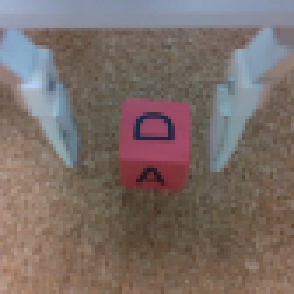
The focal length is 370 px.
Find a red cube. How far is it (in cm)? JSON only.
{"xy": [155, 145], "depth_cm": 17.6}
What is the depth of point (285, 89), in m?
0.235
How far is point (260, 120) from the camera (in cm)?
22.3
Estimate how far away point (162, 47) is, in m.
0.247
